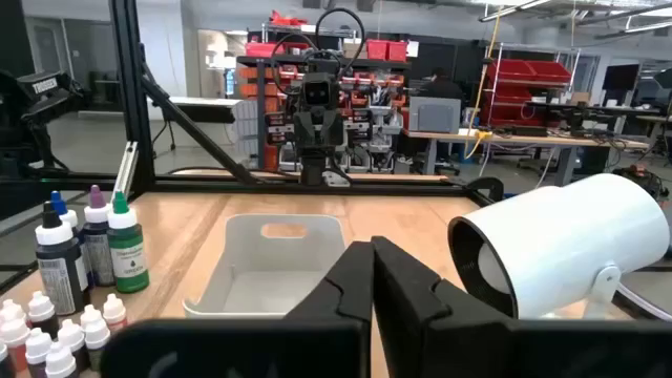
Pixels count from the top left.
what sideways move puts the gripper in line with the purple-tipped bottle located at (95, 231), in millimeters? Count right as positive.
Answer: -284
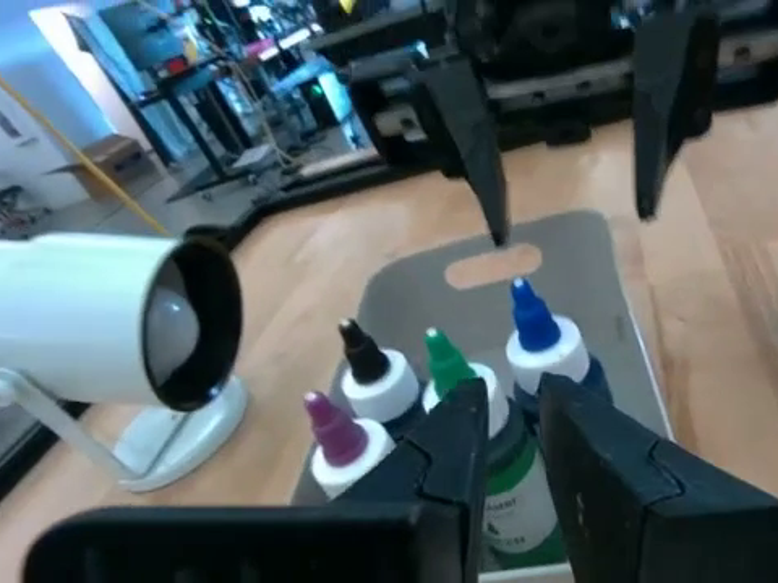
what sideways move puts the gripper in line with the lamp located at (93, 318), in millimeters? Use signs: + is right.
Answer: -206
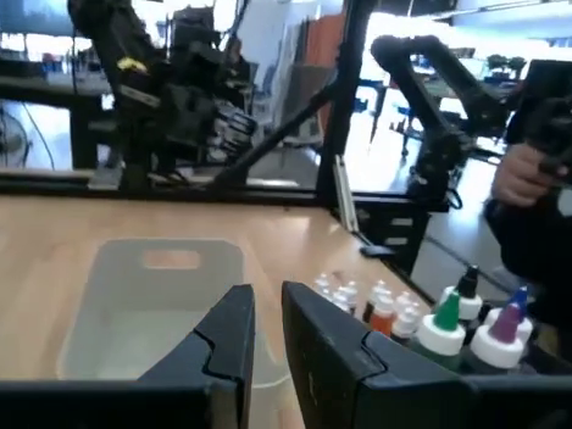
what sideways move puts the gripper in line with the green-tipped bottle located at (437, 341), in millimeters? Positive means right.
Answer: 127
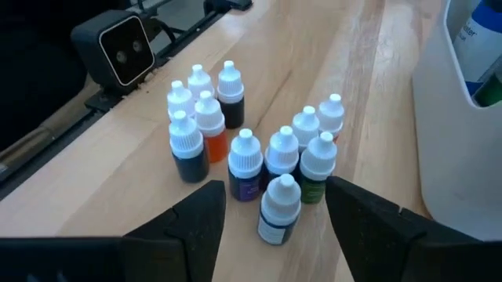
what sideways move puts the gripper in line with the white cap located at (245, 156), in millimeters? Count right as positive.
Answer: -14
